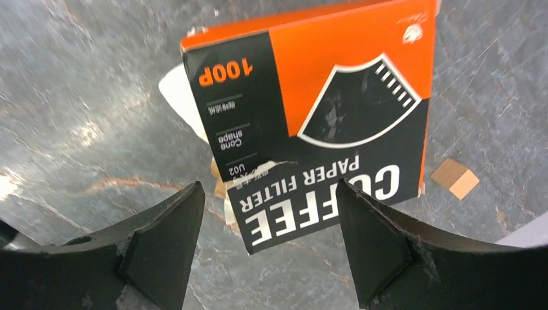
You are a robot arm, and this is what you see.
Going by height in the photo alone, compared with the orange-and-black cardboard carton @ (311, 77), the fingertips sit lower.
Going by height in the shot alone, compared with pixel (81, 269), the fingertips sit higher.
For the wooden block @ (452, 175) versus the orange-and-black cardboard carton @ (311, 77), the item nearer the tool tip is the orange-and-black cardboard carton.
